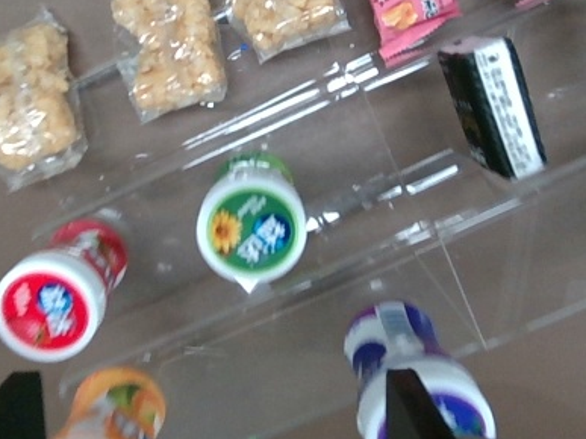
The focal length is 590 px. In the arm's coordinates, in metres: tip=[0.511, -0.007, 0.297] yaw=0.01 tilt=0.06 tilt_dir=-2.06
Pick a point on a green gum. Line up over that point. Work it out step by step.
Green gum: pixel (252, 223)
Going straight down, the gripper lands at: (246, 232)
Gap right in the image ≈ 0.003 m
Gap up in the image ≈ 0.005 m
Image right, in the arm's axes = (cos(yaw), sin(yaw)) = (cos(0.01), sin(0.01)) = (1.000, 0.010)
Image up, in the arm's axes = (-sin(yaw), cos(yaw)) = (-0.010, 1.000)
Move = gap right × image right + gap up × image up = 0.003 × (1.000, 0.010) + 0.005 × (-0.010, 1.000) = (0.003, 0.005) m
Target = tip + move = (0.511, -0.007) + (0.003, 0.005) = (0.514, -0.002) m
Distance to move = √(0.003² + 0.005²) = 0.006 m
Lined up before the move (within 0.02 m)? 0.006 < 0.02, so yes
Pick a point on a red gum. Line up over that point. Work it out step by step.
Red gum: pixel (53, 300)
Going straight down, the gripper lands at: (246, 232)
Gap right in the image ≈ -0.098 m
Gap up in the image ≈ -0.034 m
Image right, in the arm's axes = (cos(yaw), sin(yaw)) = (cos(0.01), sin(0.01)) = (1.000, 0.010)
Image up, in the arm's axes = (-sin(yaw), cos(yaw)) = (-0.010, 1.000)
Move = gap right × image right + gap up × image up = -0.098 × (1.000, 0.010) + (-0.034) × (-0.010, 1.000) = (-0.098, -0.035) m
Target = tip + move = (0.511, -0.007) + (-0.098, -0.035) = (0.413, -0.042) m
Distance to move = √((-0.098)² + (-0.035)²) = 0.104 m
Lined up before the move (within 0.02 m)? 0.104 ≥ 0.02, so no
